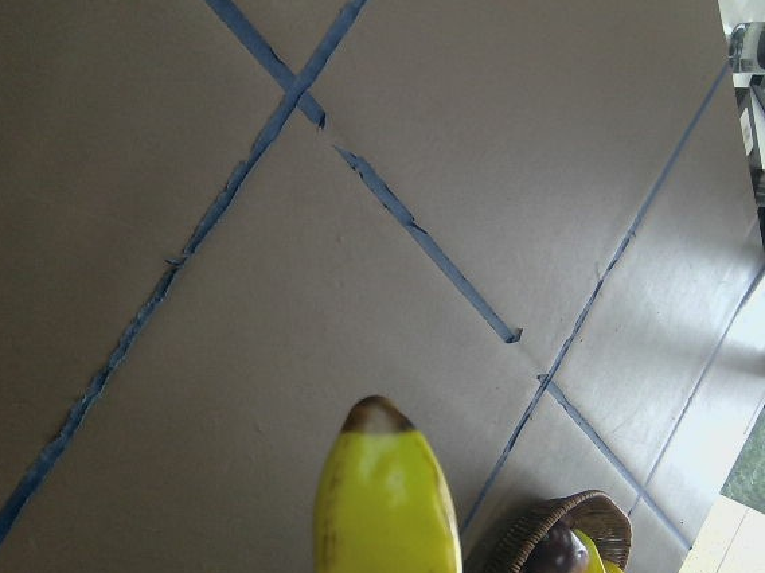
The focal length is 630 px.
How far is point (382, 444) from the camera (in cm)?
14.5
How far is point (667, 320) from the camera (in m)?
0.75
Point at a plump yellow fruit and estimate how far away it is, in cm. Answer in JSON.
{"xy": [386, 544], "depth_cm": 13.3}
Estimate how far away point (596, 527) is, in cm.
73.0
